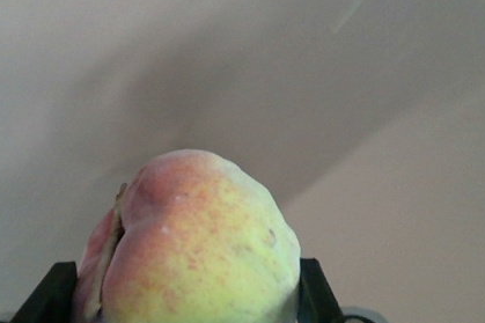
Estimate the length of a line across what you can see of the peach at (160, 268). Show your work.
Physical size ~ 6.9 cm
Opposite edges: (80, 268), (299, 268)
Apparent size = 299 - 80 = 219 px
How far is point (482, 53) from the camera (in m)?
0.22
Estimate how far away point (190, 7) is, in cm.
19.1
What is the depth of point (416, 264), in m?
0.25
